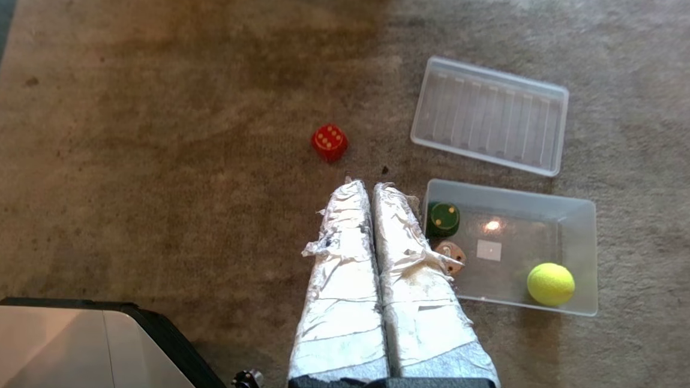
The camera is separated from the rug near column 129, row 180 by 69.5 cm.
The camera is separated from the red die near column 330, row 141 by 66.3 cm.
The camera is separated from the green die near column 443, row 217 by 61.7 cm.
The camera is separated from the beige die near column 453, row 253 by 60.8 cm.
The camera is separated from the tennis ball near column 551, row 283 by 59.3 cm.
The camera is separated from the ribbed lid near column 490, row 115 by 72.0 cm.
